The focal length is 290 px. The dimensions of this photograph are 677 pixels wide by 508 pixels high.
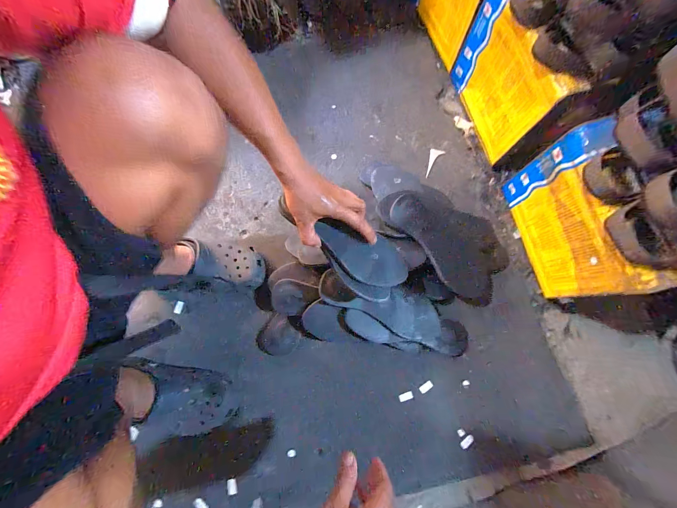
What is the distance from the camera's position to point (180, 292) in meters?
0.536

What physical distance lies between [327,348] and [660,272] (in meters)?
0.509

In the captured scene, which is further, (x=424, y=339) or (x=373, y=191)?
(x=373, y=191)

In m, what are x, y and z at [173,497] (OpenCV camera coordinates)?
(-0.286, 0.422, 0.497)

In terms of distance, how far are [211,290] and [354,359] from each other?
1.011 feet

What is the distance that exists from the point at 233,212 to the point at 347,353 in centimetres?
38.6

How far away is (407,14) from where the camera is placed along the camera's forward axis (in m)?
0.729

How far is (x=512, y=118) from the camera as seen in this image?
55.0 cm

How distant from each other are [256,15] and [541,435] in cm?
107.1

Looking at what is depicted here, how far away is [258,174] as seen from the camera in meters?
0.650

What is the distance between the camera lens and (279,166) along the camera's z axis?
1.240 ft

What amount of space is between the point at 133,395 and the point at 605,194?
0.790 metres

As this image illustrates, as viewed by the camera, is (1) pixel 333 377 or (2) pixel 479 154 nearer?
(1) pixel 333 377

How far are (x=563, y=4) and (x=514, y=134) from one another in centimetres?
19.1

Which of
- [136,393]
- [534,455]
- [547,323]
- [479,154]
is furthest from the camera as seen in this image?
[479,154]

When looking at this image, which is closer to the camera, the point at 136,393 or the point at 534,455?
the point at 136,393

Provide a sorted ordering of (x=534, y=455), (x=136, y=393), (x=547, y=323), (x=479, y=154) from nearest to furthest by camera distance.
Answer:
(x=136, y=393) < (x=534, y=455) < (x=547, y=323) < (x=479, y=154)

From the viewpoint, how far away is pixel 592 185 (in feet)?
1.402

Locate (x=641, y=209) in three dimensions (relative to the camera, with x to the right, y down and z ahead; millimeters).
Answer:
(401, -59, 379)

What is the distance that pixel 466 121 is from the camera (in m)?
0.674

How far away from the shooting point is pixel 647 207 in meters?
0.374

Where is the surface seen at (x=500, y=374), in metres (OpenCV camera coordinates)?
(0.325, 0.242, 0.574)

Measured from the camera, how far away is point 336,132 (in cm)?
67.3
